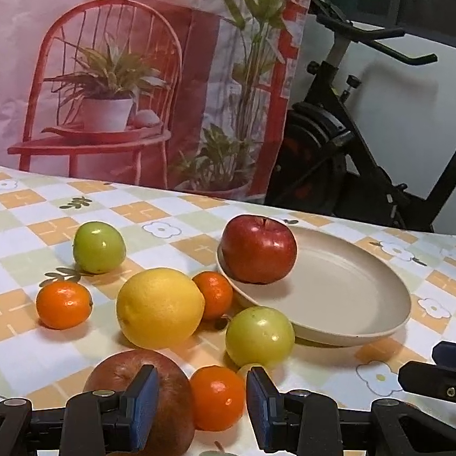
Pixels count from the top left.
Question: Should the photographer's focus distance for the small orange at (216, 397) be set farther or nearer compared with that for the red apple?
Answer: nearer

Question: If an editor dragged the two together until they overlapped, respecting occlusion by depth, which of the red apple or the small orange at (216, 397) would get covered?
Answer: the red apple

